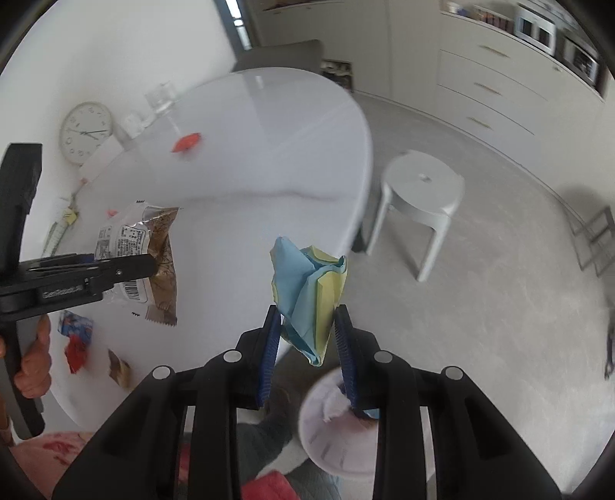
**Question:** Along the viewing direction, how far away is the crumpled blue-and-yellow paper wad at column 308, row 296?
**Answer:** 11.3 cm.

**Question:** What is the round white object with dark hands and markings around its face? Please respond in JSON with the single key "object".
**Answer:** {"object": "clock"}

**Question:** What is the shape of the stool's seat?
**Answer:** Round

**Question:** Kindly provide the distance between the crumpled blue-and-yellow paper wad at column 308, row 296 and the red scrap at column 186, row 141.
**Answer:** 50.3 cm.

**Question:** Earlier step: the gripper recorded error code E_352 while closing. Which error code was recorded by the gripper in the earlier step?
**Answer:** E_352

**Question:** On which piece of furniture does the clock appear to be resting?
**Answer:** On the white table

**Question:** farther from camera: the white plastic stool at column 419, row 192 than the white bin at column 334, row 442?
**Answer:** Yes.

